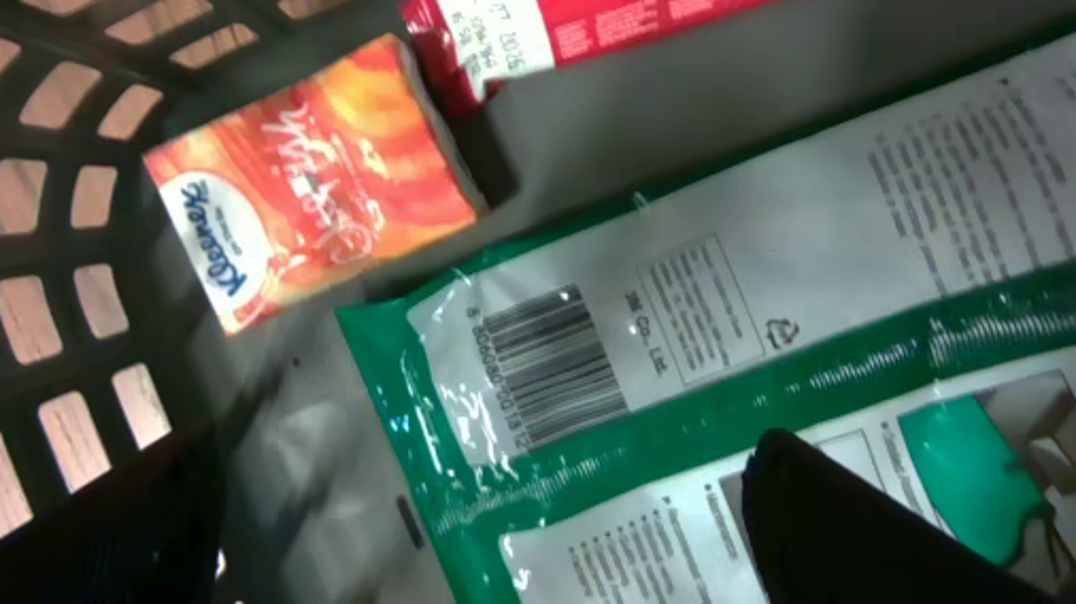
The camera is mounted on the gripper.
[request] Tell me how far it is between the orange-edged packet @ (x=315, y=186) and the green packet @ (x=858, y=294).
(A) 0.273 m (B) 0.544 m (C) 0.069 m (D) 0.137 m
[reply] D
[request] Measure the width of the orange-edged packet @ (x=315, y=186) from the image.
(A) 0.019 m (B) 0.012 m (C) 0.030 m (D) 0.048 m
[reply] D
[request] Give me a length estimate for the orange-edged packet @ (x=315, y=186).
(A) 0.130 m (B) 0.071 m
[reply] B
